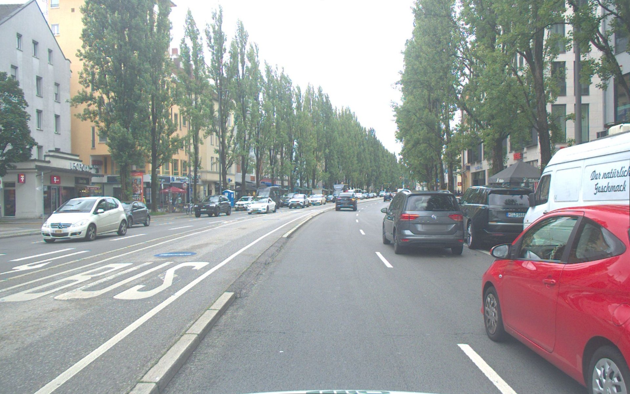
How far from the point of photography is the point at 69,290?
7.92 m

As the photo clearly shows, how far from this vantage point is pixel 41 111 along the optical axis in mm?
52918

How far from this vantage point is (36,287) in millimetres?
8569

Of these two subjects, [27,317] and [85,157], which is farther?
[85,157]

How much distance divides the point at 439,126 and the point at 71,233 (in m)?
37.5

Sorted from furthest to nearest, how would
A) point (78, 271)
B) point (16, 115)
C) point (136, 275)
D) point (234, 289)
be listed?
point (16, 115), point (78, 271), point (136, 275), point (234, 289)

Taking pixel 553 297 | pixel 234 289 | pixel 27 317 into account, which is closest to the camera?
pixel 553 297

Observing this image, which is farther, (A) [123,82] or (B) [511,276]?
(A) [123,82]

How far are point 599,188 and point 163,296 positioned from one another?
24.4 feet

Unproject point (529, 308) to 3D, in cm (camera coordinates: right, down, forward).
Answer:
(191, 99, 483)

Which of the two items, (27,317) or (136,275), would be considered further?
(136,275)

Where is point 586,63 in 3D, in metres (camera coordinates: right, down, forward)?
(9.18, -4.28, 18.29)

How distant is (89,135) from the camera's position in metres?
61.1

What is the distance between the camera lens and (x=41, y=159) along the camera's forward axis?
52992 millimetres

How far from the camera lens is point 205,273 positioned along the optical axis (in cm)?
963

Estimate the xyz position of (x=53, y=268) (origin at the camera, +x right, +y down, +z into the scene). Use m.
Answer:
(-5.80, 1.54, 11.54)

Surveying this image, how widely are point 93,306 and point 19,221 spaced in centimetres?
4223

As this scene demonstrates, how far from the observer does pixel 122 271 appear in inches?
396

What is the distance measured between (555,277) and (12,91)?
47851 millimetres

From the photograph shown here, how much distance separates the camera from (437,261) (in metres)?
12.4

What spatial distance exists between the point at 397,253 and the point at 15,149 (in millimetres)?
37857

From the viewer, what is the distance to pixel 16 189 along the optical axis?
1794 inches

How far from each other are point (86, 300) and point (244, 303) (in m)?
2.14
